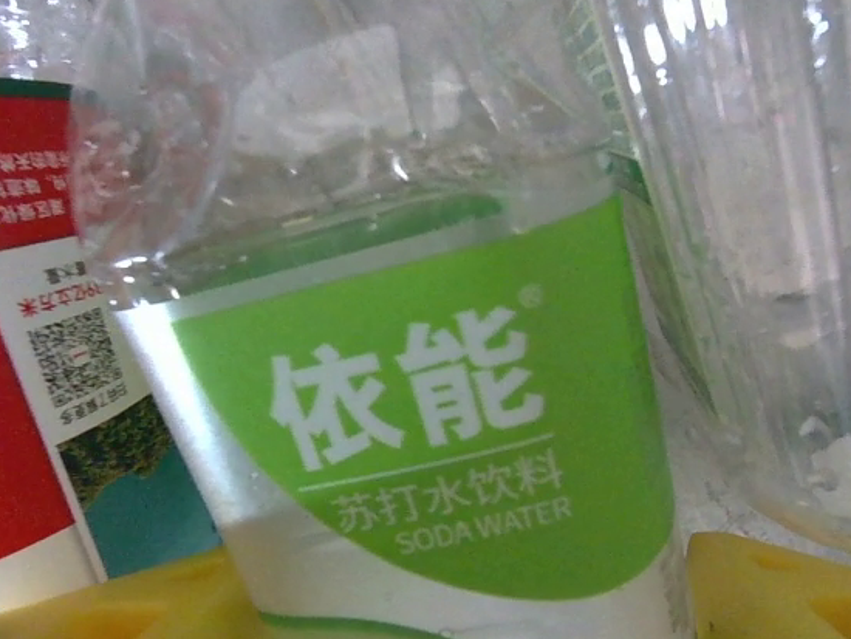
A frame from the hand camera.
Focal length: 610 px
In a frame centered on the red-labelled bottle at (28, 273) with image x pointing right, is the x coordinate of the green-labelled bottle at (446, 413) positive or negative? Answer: Positive
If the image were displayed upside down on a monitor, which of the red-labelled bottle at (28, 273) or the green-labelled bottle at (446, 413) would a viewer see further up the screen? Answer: The green-labelled bottle
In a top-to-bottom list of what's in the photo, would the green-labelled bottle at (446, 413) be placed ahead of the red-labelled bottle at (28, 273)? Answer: No
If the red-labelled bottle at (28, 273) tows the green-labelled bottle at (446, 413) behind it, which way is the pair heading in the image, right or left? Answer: Left
